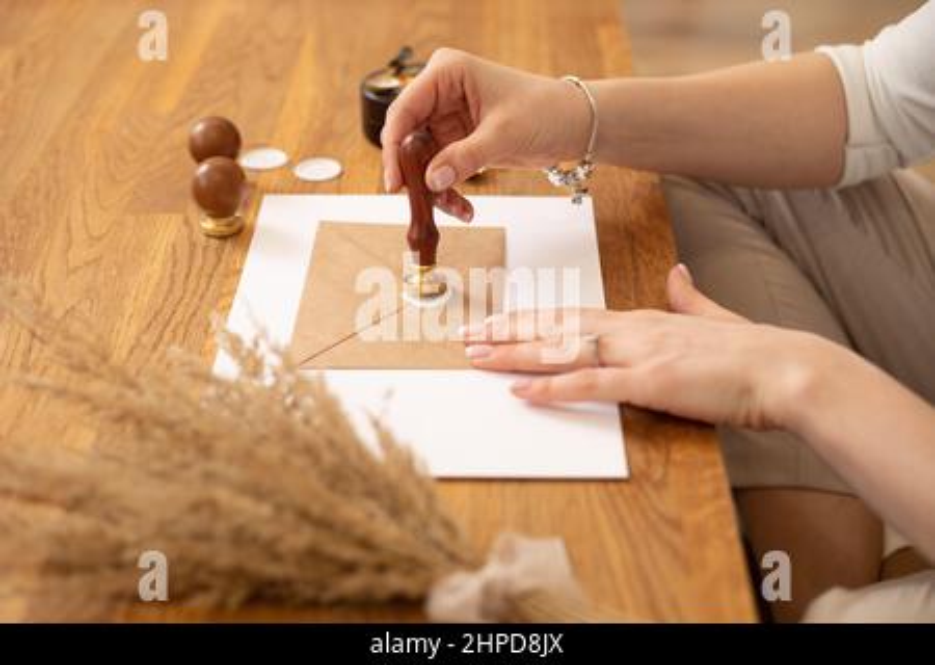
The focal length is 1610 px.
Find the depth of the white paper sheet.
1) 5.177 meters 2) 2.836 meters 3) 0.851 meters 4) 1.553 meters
3
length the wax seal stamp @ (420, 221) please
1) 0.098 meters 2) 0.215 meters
1
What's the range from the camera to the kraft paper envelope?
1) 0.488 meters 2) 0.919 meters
2
